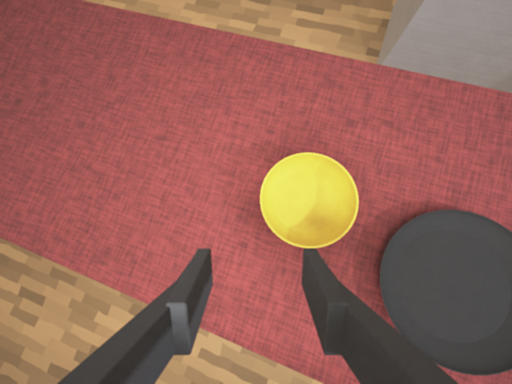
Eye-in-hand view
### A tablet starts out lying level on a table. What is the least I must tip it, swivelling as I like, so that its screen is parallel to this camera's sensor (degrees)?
Approximately 11 degrees.

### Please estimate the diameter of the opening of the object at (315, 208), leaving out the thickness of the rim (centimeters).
Approximately 14.0cm.

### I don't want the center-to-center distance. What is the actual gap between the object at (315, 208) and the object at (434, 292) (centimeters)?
Approximately 6.4cm.

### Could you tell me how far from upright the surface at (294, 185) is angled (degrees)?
Approximately 90 degrees.

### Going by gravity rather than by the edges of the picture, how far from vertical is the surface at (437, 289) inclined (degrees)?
Approximately 90 degrees.

